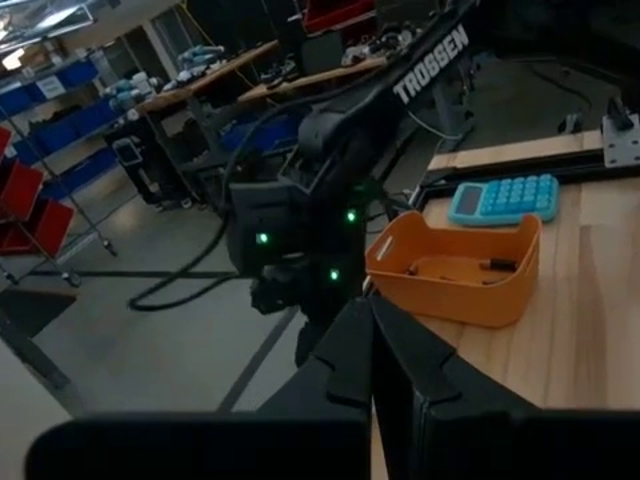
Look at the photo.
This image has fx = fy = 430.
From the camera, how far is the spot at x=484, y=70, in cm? 374.8 cm
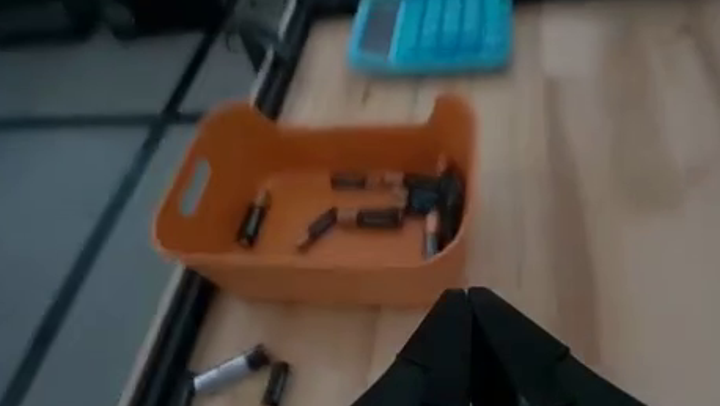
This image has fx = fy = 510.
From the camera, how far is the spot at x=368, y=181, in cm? 41.0 cm
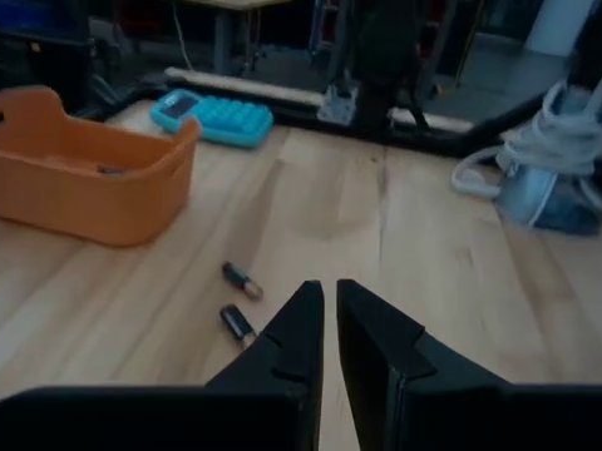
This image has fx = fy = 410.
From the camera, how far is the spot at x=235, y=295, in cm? 32.2 cm
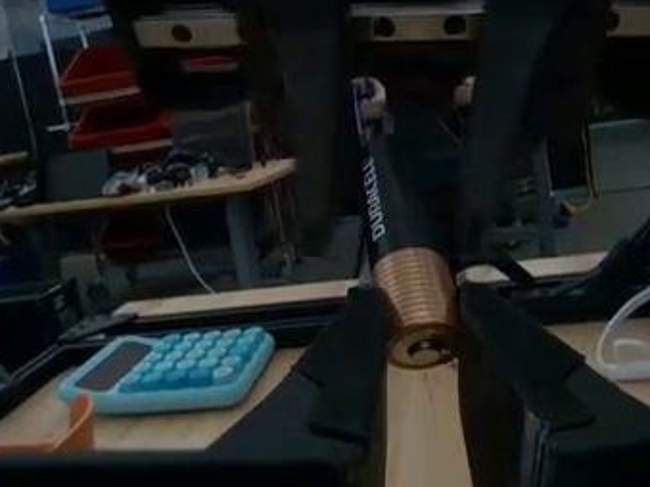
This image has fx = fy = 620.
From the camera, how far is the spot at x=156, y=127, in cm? 337.3 cm
